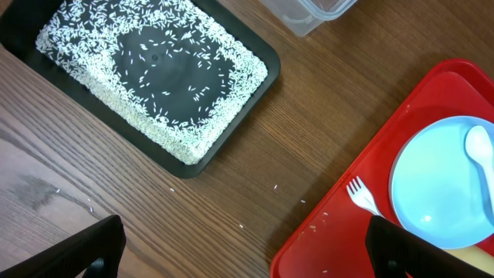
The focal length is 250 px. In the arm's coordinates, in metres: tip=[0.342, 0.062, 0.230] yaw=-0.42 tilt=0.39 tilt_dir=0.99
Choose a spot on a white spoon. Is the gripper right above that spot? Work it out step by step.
White spoon: pixel (477, 142)
Where the gripper would land: (234, 151)
Gap right in the picture ≈ 0.333 m
Gap up in the picture ≈ 0.014 m
Picture right, in the arm's axes = (cos(yaw), sin(yaw)) = (cos(-0.42), sin(-0.42)) = (0.913, -0.408)
Picture up, in the arm's axes = (-sin(yaw), cos(yaw)) = (0.408, 0.913)
Move = gap right × picture right + gap up × picture up = 0.333 × (0.913, -0.408) + 0.014 × (0.408, 0.913) = (0.310, -0.123) m
Target = tip + move = (0.342, 0.062) + (0.310, -0.123) = (0.652, -0.061) m
Distance to move = √(0.310² + (-0.123)²) = 0.334 m
Lined up (within 0.02 m)? 0.334 ≥ 0.02, so no
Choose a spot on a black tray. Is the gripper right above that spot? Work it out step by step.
Black tray: pixel (28, 14)
Where the gripper would land: (234, 151)
Gap right in the picture ≈ -0.234 m
Gap up in the picture ≈ 0.159 m
Picture right, in the arm's axes = (cos(yaw), sin(yaw)) = (cos(-0.42), sin(-0.42)) = (0.913, -0.408)
Picture up, in the arm's axes = (-sin(yaw), cos(yaw)) = (0.408, 0.913)
Move = gap right × picture right + gap up × picture up = -0.234 × (0.913, -0.408) + 0.159 × (0.408, 0.913) = (-0.149, 0.241) m
Target = tip + move = (0.342, 0.062) + (-0.149, 0.241) = (0.193, 0.303) m
Distance to move = √((-0.149)² + 0.241²) = 0.283 m
Lined up (within 0.02 m)? 0.283 ≥ 0.02, so no
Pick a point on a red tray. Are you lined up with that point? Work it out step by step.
Red tray: pixel (323, 252)
Where the gripper would land: (234, 151)
Gap right in the picture ≈ 0.127 m
Gap up in the picture ≈ -0.145 m
Picture right, in the arm's axes = (cos(yaw), sin(yaw)) = (cos(-0.42), sin(-0.42)) = (0.913, -0.408)
Picture up, in the arm's axes = (-sin(yaw), cos(yaw)) = (0.408, 0.913)
Move = gap right × picture right + gap up × picture up = 0.127 × (0.913, -0.408) + (-0.145) × (0.408, 0.913) = (0.057, -0.184) m
Target = tip + move = (0.342, 0.062) + (0.057, -0.184) = (0.399, -0.122) m
Distance to move = √(0.057² + (-0.184)²) = 0.193 m
Lined up (within 0.02 m)? 0.193 ≥ 0.02, so no
